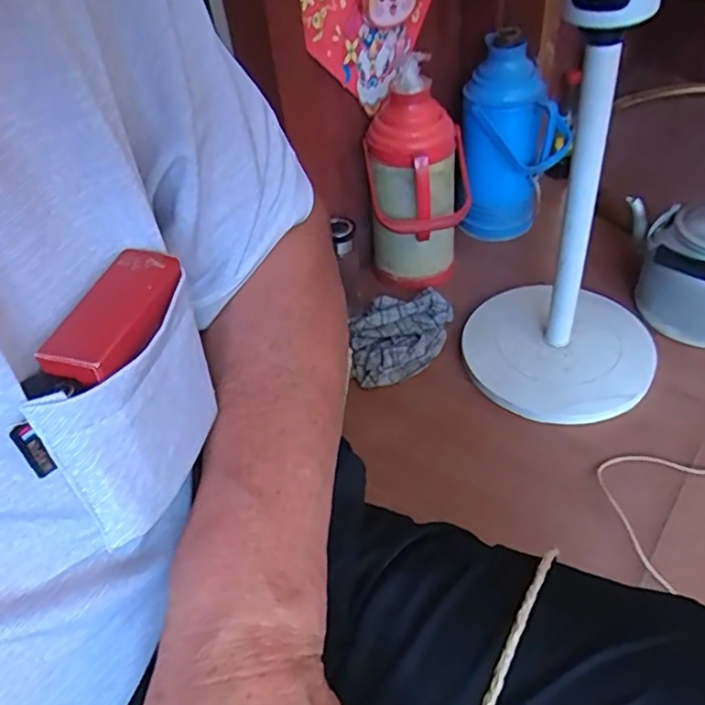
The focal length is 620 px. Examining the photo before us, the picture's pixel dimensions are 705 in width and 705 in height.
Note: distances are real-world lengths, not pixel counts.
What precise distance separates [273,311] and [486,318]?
78.7cm

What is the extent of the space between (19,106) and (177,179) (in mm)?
70

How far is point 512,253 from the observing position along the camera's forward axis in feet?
4.033

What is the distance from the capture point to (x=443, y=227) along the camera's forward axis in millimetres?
1046

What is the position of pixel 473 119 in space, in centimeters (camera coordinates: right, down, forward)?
(21.2, -40.7, 107.9)

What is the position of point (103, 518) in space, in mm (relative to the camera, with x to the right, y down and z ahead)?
(-93, 62, 230)

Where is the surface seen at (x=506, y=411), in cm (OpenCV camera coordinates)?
(23.7, 9.1, 94.9)

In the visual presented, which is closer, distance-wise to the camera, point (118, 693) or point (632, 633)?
point (118, 693)

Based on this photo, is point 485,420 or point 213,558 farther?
point 485,420

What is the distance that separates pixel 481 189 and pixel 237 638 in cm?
112.0

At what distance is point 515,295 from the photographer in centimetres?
108.3

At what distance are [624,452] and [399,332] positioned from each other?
15.55 inches

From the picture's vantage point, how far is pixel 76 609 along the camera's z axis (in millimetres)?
222

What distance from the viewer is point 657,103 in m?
1.573

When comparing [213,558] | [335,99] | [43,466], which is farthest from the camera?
[335,99]

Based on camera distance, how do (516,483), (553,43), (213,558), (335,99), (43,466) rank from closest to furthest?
(43,466) < (213,558) < (516,483) < (335,99) < (553,43)

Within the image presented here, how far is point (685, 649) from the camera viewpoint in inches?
10.42

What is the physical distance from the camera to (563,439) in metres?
0.899

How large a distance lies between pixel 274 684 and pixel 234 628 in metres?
0.023

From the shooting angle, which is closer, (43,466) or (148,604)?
(43,466)

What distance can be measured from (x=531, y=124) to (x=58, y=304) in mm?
1017

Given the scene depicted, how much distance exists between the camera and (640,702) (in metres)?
0.253

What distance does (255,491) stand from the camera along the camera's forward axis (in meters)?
0.248
